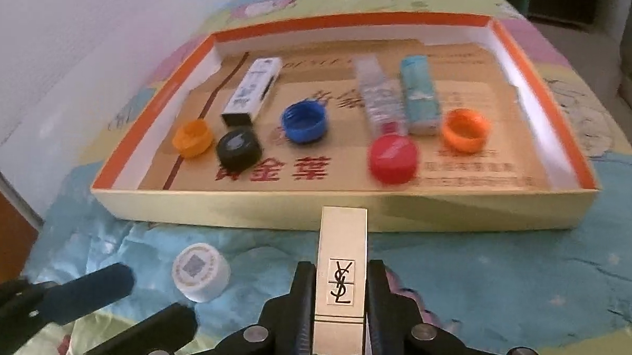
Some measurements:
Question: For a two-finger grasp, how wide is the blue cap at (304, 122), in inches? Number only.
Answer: 1.2

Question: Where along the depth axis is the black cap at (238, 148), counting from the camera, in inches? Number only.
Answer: 7.8

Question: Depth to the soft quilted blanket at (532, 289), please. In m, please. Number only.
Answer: 0.131

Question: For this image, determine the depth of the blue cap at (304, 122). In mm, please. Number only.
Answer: 213

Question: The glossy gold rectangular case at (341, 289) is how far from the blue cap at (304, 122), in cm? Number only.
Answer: 13.5

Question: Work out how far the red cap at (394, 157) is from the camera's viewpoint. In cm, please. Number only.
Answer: 17.8

